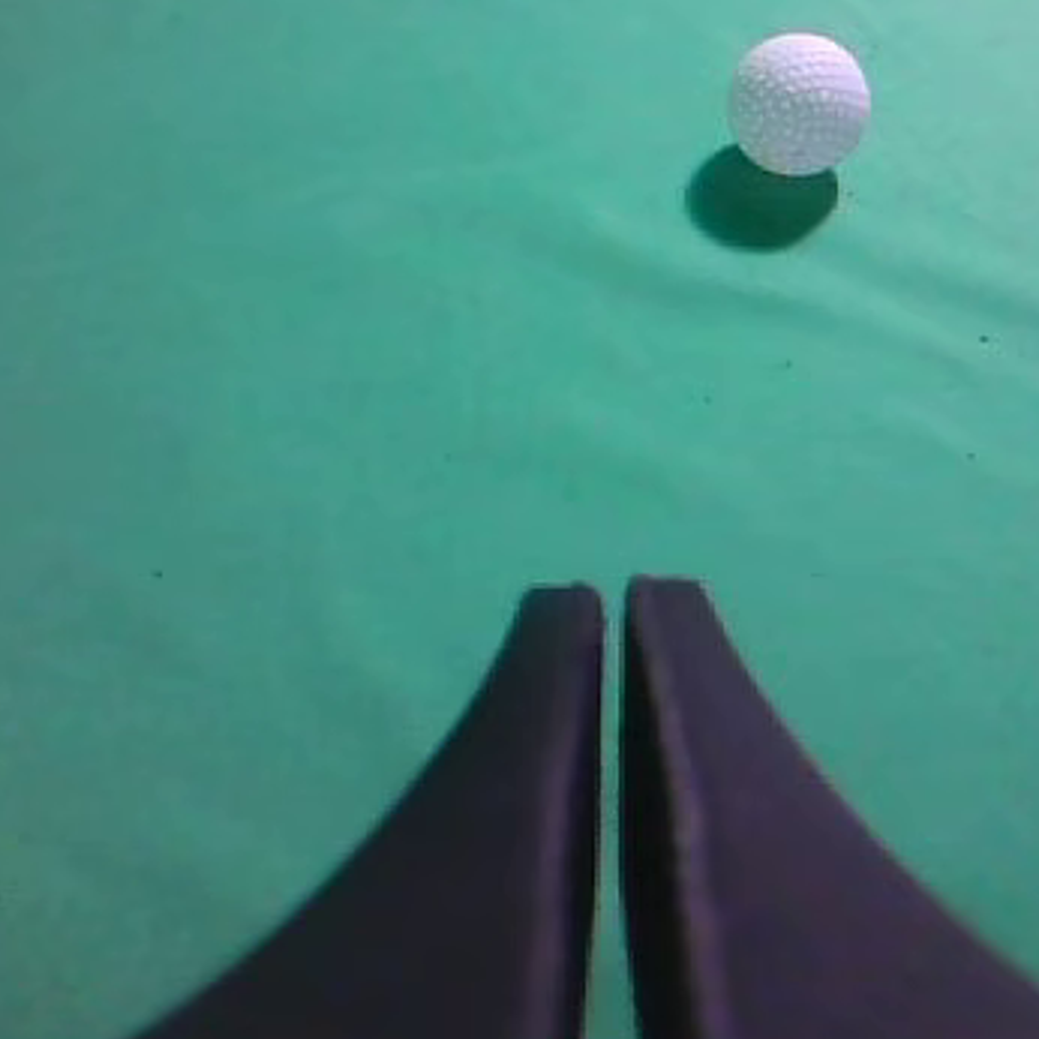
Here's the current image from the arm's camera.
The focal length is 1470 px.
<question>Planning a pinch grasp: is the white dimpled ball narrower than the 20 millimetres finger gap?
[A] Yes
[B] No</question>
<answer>[B]</answer>
